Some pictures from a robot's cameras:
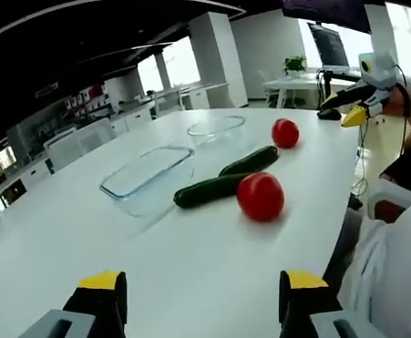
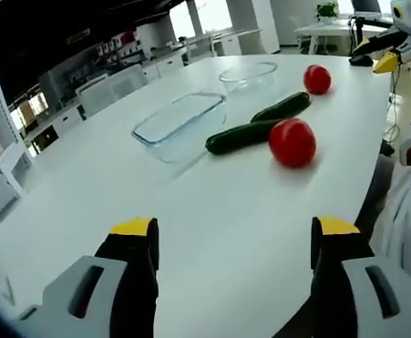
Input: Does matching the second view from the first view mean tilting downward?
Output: yes
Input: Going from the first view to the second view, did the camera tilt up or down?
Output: down
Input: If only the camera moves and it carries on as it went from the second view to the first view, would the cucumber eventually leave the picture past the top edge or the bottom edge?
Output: the bottom edge
